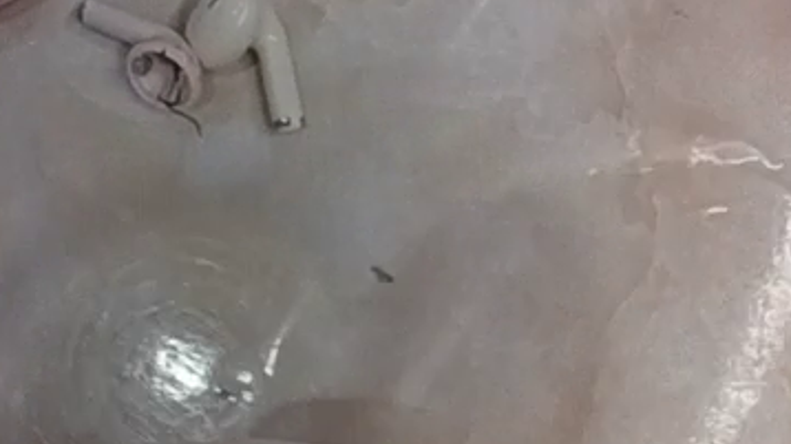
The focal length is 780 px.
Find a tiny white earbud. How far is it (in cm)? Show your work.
Location: (230, 20)
Edge pixels: (200, 1), (302, 102)
Apparent size = sqrt((302 - 200)**2 + (102 - 1)**2) = 144 px
Physical size ~ 2.8 cm
Depth = focal length * physical size / apparent size = 780 * 2.8 / 144 = 15.2 cm
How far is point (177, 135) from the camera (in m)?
0.152
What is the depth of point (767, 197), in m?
0.148
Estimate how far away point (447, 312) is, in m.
0.144
